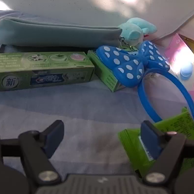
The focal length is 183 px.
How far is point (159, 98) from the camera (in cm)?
31.5
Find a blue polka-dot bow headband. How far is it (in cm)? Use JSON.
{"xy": [130, 63], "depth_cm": 27.8}
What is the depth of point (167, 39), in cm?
53.4
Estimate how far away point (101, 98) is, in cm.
26.3
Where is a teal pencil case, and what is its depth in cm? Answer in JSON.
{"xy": [57, 34], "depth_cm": 25.7}
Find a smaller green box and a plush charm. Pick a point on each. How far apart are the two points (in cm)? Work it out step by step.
Smaller green box: pixel (107, 76), depth ≈ 28.2 cm
Plush charm: pixel (136, 28), depth ≈ 39.3 cm
Offset in the image plane ≈ 13.0 cm
Depth offset = 39.3 - 28.2 = 11.1 cm
Total distance = sqrt(offset in the image plane^2 + depth offset^2) = sqrt(13.0^2 + 11.1^2) = 17.1 cm
